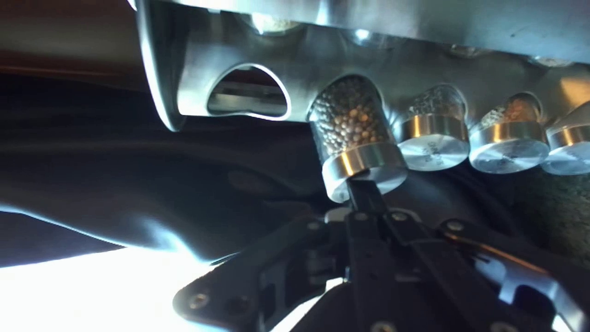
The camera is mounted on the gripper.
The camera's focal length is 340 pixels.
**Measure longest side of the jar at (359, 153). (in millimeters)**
close to 55 millimeters

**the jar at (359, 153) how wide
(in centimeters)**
Roughly 3.7 centimeters.

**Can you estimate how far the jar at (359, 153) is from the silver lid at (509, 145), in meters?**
Estimated: 0.096 meters.

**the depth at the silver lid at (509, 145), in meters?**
The depth is 0.191 meters.

